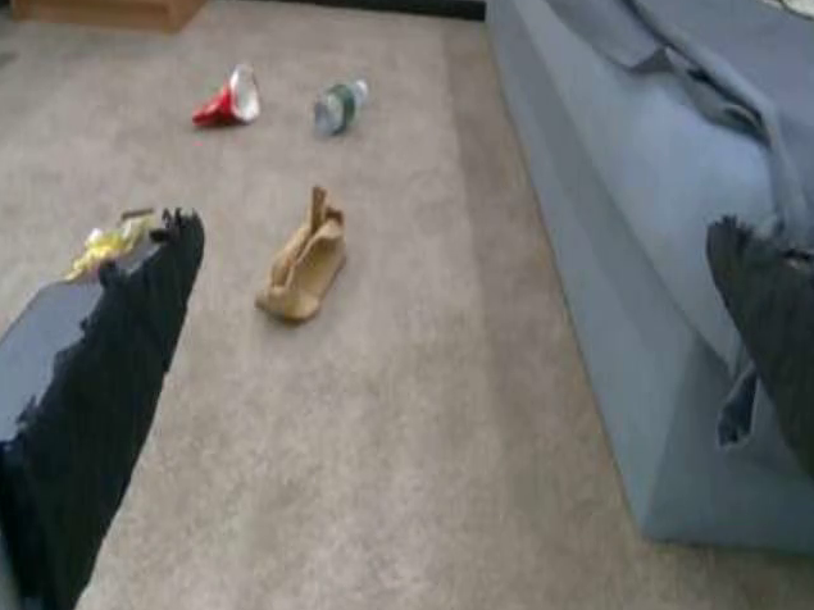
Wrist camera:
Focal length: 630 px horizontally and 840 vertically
The brown paper bag is how far from the small bottle? Report lengths in centimetres. Roughly is fine. Don't use digits.
Answer:
Forty-two centimetres.
Need the brown paper bag's length. Report lengths in centimetres. Roughly is fine. Don't use digits.
Answer:
Fifteen centimetres.
Could you tell me the width of the brown paper bag? Report lengths in centimetres. Roughly is fine. Don't use digits.
Answer:
Seven centimetres.
